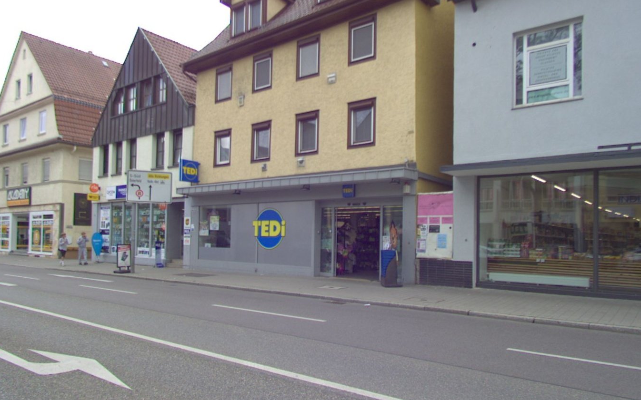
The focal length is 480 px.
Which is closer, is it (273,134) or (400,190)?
(400,190)

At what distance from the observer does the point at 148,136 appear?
74.4 feet

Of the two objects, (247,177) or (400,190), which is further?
(247,177)

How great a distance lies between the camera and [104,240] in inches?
981

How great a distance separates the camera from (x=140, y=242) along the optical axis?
22.9 meters

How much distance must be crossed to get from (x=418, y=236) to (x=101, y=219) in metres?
18.6

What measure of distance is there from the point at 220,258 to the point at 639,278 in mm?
13744

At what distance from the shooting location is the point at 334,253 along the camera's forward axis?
53.4 feet

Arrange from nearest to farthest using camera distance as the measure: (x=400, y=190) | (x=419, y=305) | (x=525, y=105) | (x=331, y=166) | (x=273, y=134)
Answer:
(x=419, y=305)
(x=525, y=105)
(x=400, y=190)
(x=331, y=166)
(x=273, y=134)

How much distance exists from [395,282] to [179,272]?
946 cm

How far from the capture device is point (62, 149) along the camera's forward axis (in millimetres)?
28213

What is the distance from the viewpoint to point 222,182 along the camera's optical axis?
19364 millimetres

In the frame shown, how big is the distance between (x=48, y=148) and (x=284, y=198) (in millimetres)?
19378

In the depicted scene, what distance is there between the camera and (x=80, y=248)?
23.4m

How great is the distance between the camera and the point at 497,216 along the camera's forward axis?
48.3 ft

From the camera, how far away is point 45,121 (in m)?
30.0

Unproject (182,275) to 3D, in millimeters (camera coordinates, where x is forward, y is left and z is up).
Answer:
(18112, 5423, -2880)

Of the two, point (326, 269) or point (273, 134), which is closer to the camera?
point (326, 269)

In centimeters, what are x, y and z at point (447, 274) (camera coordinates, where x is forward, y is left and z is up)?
(1356, -351, -202)

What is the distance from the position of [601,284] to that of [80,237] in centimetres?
2224

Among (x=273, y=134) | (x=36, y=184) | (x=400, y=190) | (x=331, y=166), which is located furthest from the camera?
(x=36, y=184)

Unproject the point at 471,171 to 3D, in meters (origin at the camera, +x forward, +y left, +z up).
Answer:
(12.77, -3.88, 0.70)

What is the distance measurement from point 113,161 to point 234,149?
9.39 meters
